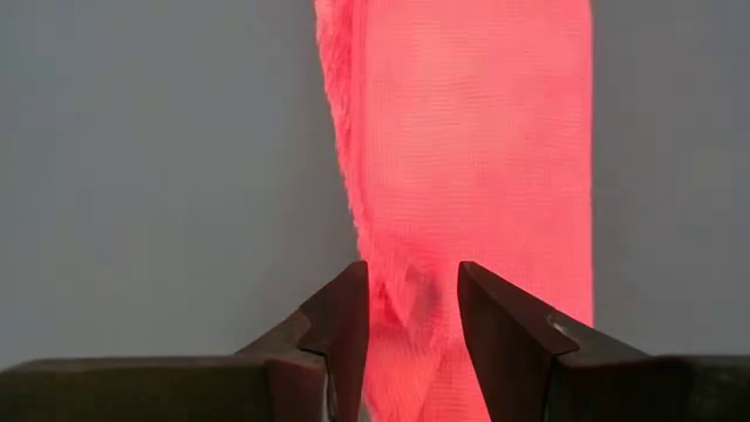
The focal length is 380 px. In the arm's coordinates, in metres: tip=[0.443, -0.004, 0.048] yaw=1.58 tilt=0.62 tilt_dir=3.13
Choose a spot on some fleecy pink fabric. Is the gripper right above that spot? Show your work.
Fleecy pink fabric: at (457, 75)
Where the gripper would land: (405, 291)
Error right in the image ≈ 0.023 m
Error up in the image ≈ 0.084 m
Image right, in the arm's axes = (cos(yaw), sin(yaw)) = (cos(1.58), sin(1.58)) = (-0.009, 1.000)
Image up, in the arm's axes = (-sin(yaw), cos(yaw)) = (-1.000, -0.009)
Move = error right * image right + error up * image up = 0.023 * (-0.009, 1.000) + 0.084 * (-1.000, -0.009) = (-0.084, 0.022) m
Goal = tip + move = (0.443, -0.004) + (-0.084, 0.022) = (0.359, 0.018) m
Length of the move = sqrt((-0.084)^2 + 0.022^2) = 0.087 m
Lined up (within 0.02 m)? 0.087 >= 0.02, so no
